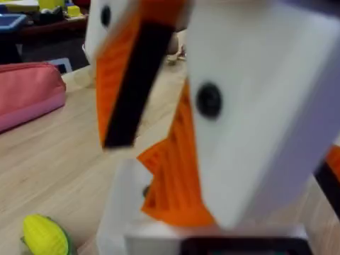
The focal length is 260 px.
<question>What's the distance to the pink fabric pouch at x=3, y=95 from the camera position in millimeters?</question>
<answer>471 mm</answer>
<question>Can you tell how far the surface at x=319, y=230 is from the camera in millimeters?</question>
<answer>309 mm</answer>
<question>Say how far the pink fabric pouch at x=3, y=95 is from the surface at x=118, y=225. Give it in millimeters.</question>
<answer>465 mm</answer>
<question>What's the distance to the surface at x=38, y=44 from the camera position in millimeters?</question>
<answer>3336 mm</answer>
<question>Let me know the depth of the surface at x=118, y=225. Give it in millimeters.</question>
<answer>104 mm</answer>
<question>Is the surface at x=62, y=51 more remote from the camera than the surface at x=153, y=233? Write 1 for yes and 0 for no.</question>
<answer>1</answer>
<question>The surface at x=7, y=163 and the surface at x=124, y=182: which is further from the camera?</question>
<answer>the surface at x=7, y=163</answer>
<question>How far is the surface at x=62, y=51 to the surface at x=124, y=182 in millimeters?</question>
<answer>3403 mm</answer>
